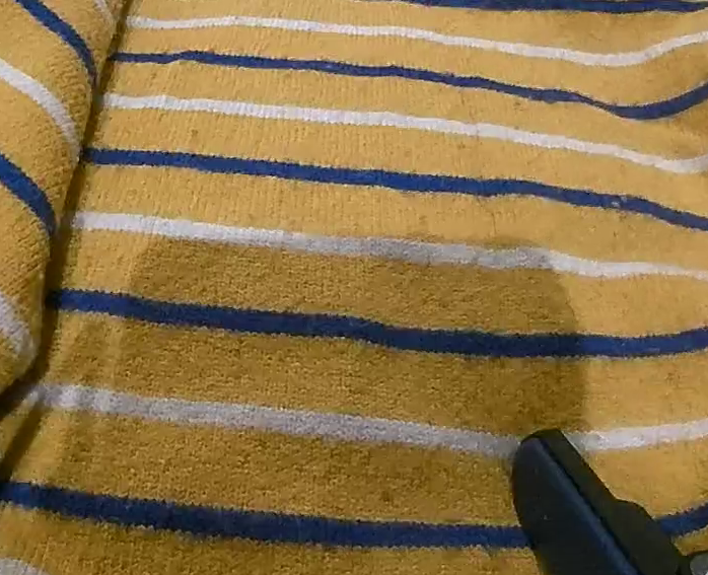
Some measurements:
**Which one is more in the foreground, the spot at column 532, row 425 or the spot at column 361, row 232?**
The spot at column 532, row 425

**If you stretched a string from the spot at column 519, row 476 straight to the spot at column 248, row 257, how long would it be in inches?**
2.7 inches

**Would you say the spot at column 347, row 405 sits under 2 inches away from the camera? Yes or no?**
No

**distance camera the spot at column 519, row 476
Measure in inches.**
4.1 inches

**Give an estimate of the distance between the spot at column 532, row 425 and the spot at column 347, row 405. Measure in inches.**
1.4 inches

**The spot at column 361, row 232 and the spot at column 443, row 529: distance in inches?**
2.5 inches

**is the spot at column 57, row 356 further away than 6.5 inches from cam
Yes or no?**
No

**please estimate depth for the spot at column 443, row 529
Measure in inches.**
3.9 inches

